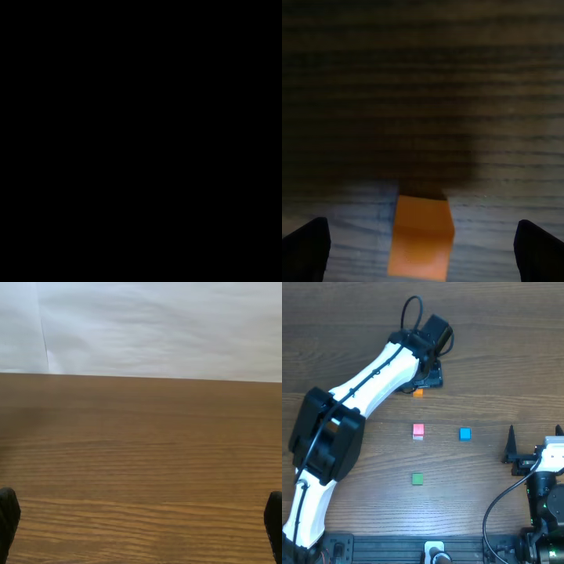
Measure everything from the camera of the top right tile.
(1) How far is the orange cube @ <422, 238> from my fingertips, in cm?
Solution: roughly 0.9 cm
